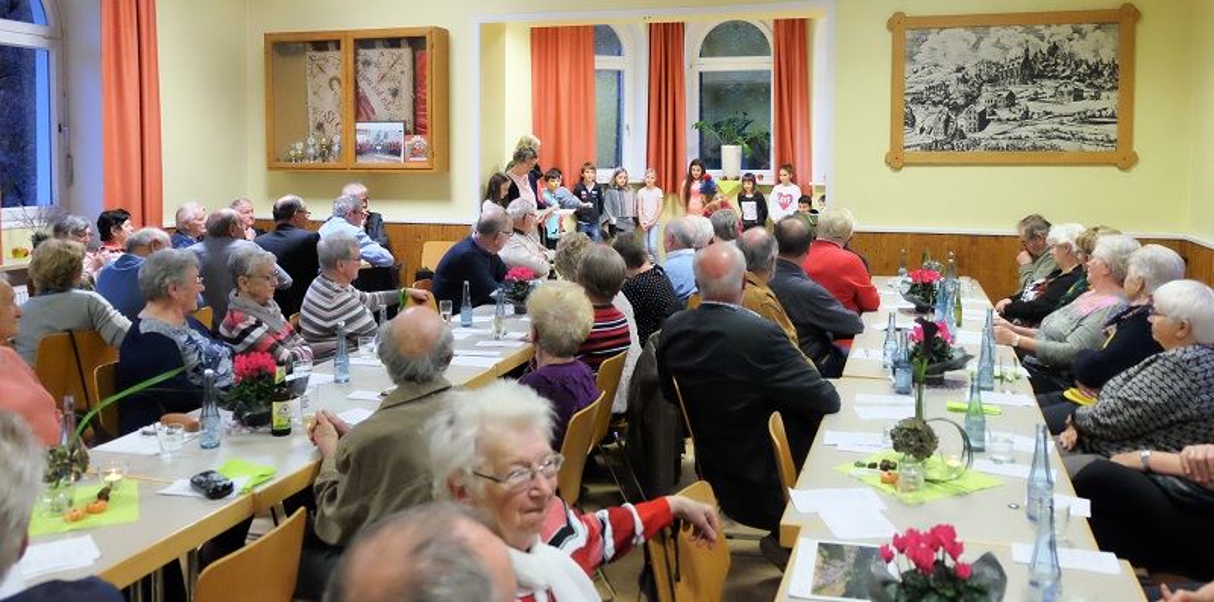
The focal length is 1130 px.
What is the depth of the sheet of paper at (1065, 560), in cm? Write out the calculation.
Edges: (1010, 551), (1119, 564)
Actual span ~ 24.6 cm
Span in the image = sqrt((1119 - 1010)**2 + (564 - 551)**2) = 110 px
Depth = focal length * actual span / span in the image = 1130 * 24.6 / 110 = 252.7 cm
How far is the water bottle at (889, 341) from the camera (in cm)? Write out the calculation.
Edges: (894, 312), (889, 371)
Actual span ~ 26.0 cm
Span in the image = sqrt((894 - 889)**2 + (371 - 312)**2) = 59 px
Depth = focal length * actual span / span in the image = 1130 * 26.0 / 59 = 498.0 cm
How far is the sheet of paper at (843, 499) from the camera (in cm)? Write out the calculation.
Edges: (790, 502), (881, 500)
Actual span ~ 23.8 cm
Span in the image = sqrt((881 - 790)**2 + (502 - 500)**2) = 91 px
Depth = focal length * actual span / span in the image = 1130 * 23.8 / 91 = 295.5 cm
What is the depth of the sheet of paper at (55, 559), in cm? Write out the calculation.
Edges: (11, 572), (100, 555)
Actual span ~ 20.5 cm
Span in the image = sqrt((100 - 11)**2 + (572 - 555)**2) = 91 px
Depth = focal length * actual span / span in the image = 1130 * 20.5 / 91 = 254.6 cm
